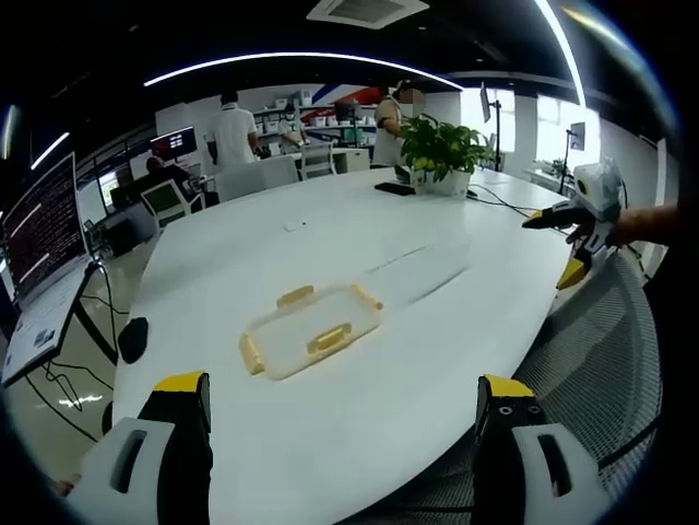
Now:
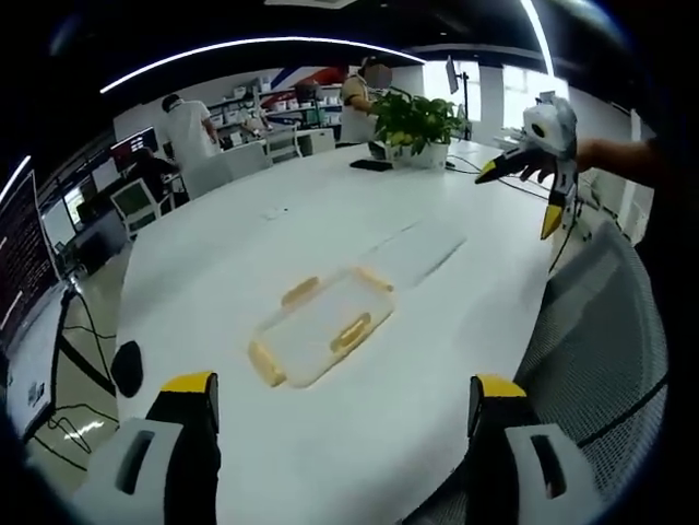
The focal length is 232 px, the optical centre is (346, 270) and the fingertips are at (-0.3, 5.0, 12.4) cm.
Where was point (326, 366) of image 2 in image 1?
[302, 365]
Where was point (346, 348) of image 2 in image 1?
[323, 351]
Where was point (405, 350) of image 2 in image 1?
[379, 363]
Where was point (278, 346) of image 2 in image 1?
[264, 341]
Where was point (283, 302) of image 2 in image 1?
[278, 303]
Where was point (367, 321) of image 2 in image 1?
[347, 330]
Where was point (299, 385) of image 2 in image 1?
[275, 377]
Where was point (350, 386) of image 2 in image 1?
[318, 386]
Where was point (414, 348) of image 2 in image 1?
[389, 363]
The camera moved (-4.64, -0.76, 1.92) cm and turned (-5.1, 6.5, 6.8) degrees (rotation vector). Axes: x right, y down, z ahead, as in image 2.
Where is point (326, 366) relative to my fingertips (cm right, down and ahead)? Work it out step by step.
Same point in image 1: (302, 365)
Lens distortion: small
Without the rotation = (302, 365) rotated by (5.1, -6.5, -6.8) degrees = (286, 350)
Disparity in x = 286 - 326 = -40 px
Pixels from centre = 286 - 346 = -60 px
Depth = (focal length × move right - pixels from centre × move ahead) / disparity = (232 × (-4.64) - (-60) × 1.92) / (-40) = (-1076.48 - (-115.2)) / (-40) = -961.28 / (-40) = 24.0 cm
Right of the camera ≈ -2.3 cm
Down from the camera ≈ 10.7 cm
From the fingertips = (right, down, depth) - fingertips = (-2.3, 10.7, 24.0) - (-0.3, 5.0, 12.4) = (-2.0, 5.7, 11.6) cm
Between the fingers? no
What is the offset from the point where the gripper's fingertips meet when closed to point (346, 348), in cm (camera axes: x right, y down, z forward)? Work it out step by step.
Same point in image 1: (323, 351)
Lens distortion: small
Without the rotation = (323, 351) rotated by (5.1, -6.5, -6.8) degrees = (306, 333)
Disparity in x = 306 - 346 = -40 px
Pixels from centre = 306 - 346 = -40 px
Depth = (focal length × move right - pixels from centre × move ahead) / disparity = (232 × (-4.64) - (-40) × 1.92) / (-40) = (-1076.48 - (-76.8)) / (-40) = -999.68 / (-40) = 25.0 cm
Right of the camera ≈ 0.0 cm
Down from the camera ≈ 8.8 cm
From the fingertips = (right, down, depth) - fingertips = (0.0, 8.8, 25.0) - (-0.3, 5.0, 12.4) = (0.3, 3.8, 12.6) cm
Between the fingers? no
